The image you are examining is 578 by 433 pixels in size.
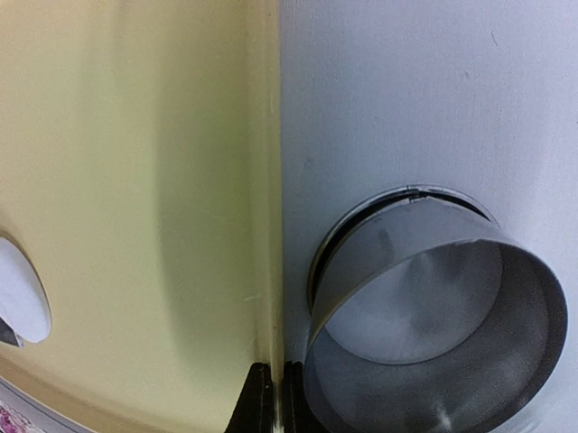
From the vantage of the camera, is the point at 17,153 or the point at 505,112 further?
the point at 17,153

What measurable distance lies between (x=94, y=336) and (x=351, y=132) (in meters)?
0.122

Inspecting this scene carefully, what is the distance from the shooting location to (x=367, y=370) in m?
0.086

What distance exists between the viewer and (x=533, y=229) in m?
0.069

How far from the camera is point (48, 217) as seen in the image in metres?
0.093

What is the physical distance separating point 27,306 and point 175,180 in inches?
4.36

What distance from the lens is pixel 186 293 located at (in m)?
0.090

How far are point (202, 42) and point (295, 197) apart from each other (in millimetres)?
46

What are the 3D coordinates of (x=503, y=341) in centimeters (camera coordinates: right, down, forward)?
(6.8, 3.8, 7.4)

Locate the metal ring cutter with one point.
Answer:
(433, 316)

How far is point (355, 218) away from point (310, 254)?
15 mm

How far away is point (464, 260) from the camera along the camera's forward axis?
0.071 meters

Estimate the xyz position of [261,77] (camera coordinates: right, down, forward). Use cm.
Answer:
(-0.5, -3.4, 6.9)

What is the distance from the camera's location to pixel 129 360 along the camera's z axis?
0.347 feet

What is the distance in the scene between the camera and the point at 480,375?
77mm

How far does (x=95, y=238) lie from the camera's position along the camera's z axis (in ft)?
0.297

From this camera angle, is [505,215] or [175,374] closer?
[505,215]
